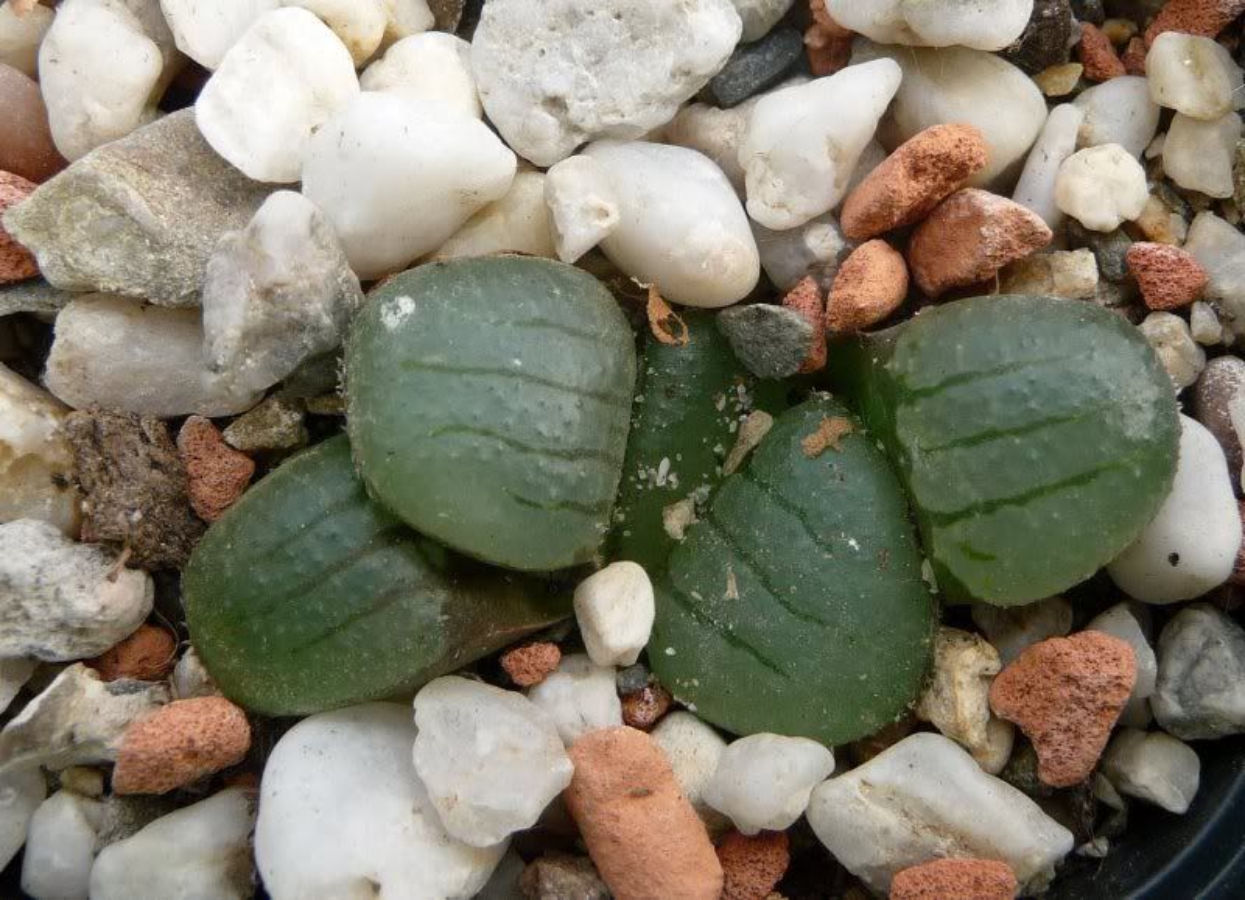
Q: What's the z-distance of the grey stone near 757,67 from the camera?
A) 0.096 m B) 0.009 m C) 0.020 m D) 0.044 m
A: A
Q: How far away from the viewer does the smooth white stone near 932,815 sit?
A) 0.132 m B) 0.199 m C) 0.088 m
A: C
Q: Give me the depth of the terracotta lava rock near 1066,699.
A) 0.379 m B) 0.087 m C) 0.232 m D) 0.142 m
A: B
